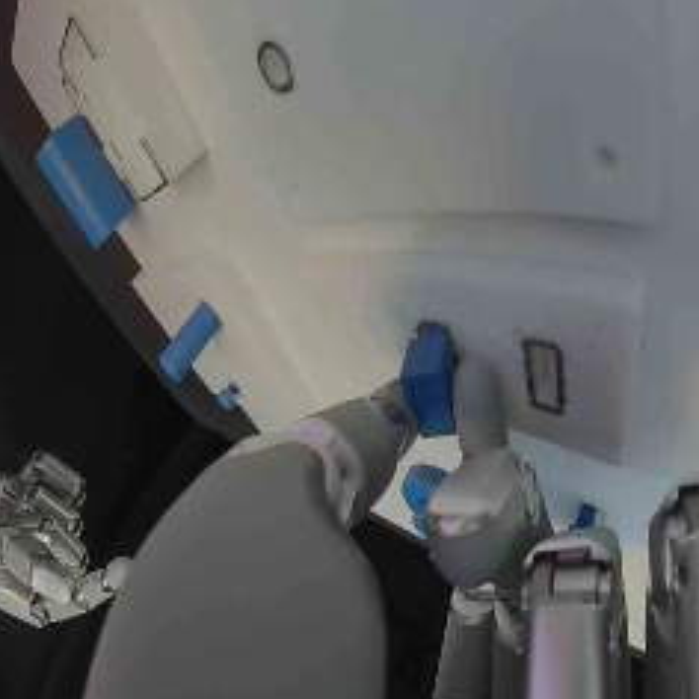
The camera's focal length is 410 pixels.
farther from camera (pixel [122, 259] vs pixel [125, 442]): pixel [125, 442]
more distant: pixel [318, 188] or pixel [312, 285]: pixel [312, 285]
pixel [318, 188] / pixel [312, 285] distance: 4.4 centimetres
pixel [635, 502] depth from viewpoint: 11.8 centimetres
farther from lens, pixel [608, 161] or pixel [262, 318]: pixel [262, 318]
